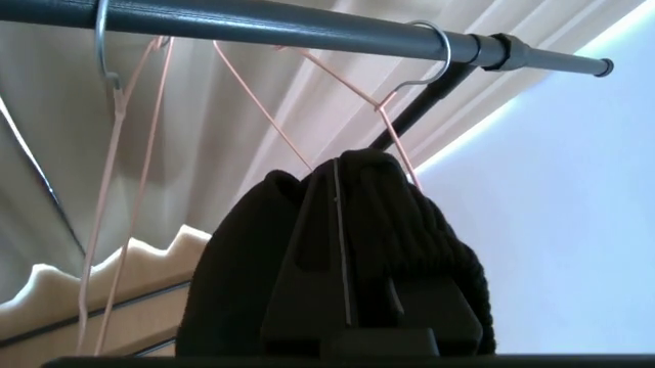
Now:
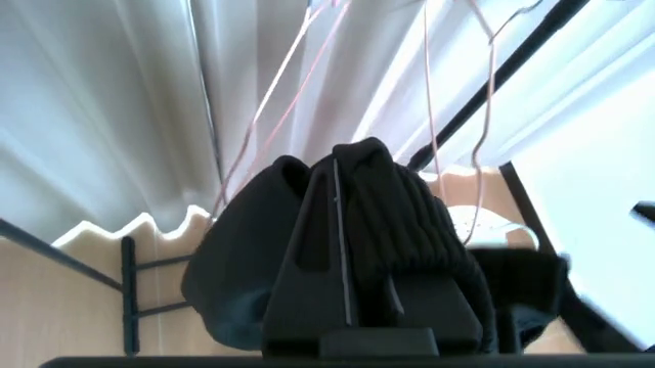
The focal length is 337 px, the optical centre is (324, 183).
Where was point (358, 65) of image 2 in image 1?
[242, 108]
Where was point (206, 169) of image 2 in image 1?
[51, 226]
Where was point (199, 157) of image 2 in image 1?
[38, 214]
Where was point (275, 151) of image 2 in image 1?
[150, 198]
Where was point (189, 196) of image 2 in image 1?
[31, 255]
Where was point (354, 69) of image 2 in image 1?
[238, 111]
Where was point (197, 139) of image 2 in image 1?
[30, 194]
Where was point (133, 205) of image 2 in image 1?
out of view
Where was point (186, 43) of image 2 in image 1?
out of view
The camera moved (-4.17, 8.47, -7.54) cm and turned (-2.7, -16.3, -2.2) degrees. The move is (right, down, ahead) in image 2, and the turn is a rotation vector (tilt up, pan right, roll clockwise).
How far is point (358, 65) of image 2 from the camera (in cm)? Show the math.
In image 1: (242, 108)
Lens distortion: small
Without the rotation = (242, 108) rotated by (2.7, 16.3, 2.2) degrees = (342, 92)
Shift in y = 92 - 65 = 27 px
Pixels from centre = 92 - 183 = -91 px
Depth = (focal length * move down - pixels from centre * move ahead) / shift = (337 * 8.47 - (-91) * (-7.54)) / 27 = (2854.39 - 686.14) / 27 = 2168.25 / 27 = 80.3 cm
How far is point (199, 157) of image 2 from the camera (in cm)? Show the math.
In image 1: (38, 214)
Lens distortion: small
Without the rotation = (38, 214) rotated by (2.7, 16.3, 2.2) degrees = (174, 187)
Shift in y = 187 - 157 = 30 px
Pixels from centre = 187 - 183 = 4 px
Depth = (focal length * move down - pixels from centre * move ahead) / shift = (337 * 8.47 - 4 * (-7.54)) / 30 = (2854.39 - (-30.16)) / 30 = 2884.55 / 30 = 96.2 cm
